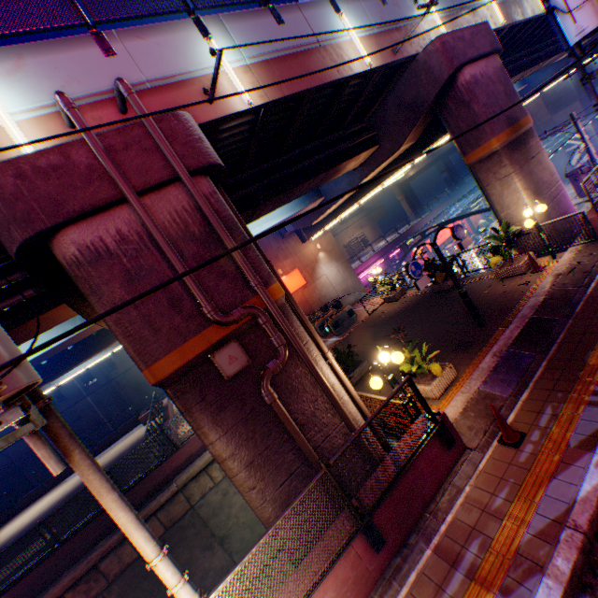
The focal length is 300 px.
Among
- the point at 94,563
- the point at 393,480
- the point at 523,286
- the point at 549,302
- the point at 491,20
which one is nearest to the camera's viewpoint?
the point at 393,480

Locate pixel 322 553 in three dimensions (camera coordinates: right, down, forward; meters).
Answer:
(0.39, 4.17, 4.89)

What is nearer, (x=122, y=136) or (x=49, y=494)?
(x=122, y=136)

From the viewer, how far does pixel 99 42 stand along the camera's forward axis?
21.6ft

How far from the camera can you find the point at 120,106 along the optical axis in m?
6.41

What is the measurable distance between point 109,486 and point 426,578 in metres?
4.88

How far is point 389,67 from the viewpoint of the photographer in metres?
11.9

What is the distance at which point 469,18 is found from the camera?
1330 centimetres

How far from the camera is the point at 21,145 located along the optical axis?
3549mm

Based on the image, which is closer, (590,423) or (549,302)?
(590,423)

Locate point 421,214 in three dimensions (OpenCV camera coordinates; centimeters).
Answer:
(2199, -1513, 5350)

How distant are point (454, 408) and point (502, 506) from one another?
2.40 metres

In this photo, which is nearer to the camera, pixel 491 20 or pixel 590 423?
pixel 590 423

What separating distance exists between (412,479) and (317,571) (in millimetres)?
2234

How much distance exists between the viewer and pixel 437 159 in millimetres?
45812

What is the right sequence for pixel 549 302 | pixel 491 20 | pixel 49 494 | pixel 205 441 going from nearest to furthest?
pixel 205 441 < pixel 549 302 < pixel 491 20 < pixel 49 494

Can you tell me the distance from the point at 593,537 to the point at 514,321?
5905 millimetres

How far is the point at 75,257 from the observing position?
17.2ft

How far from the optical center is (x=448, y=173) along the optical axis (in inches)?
2327

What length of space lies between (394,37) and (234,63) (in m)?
6.84

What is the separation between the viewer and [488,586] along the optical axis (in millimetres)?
4164

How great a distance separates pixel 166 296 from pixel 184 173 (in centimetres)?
247

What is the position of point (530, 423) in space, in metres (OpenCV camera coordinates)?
(4.62, 2.49, 5.97)
